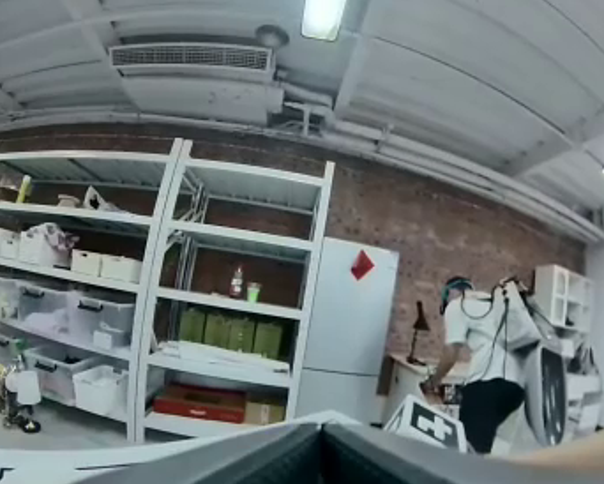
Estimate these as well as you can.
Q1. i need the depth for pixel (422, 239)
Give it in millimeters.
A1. 2475 millimeters

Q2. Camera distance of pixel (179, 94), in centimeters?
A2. 211.8 centimeters

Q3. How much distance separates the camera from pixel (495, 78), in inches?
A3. 65.6 inches

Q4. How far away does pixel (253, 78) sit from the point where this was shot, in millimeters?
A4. 1971 millimeters

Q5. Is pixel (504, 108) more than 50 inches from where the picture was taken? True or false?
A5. true

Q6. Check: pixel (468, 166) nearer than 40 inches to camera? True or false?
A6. false

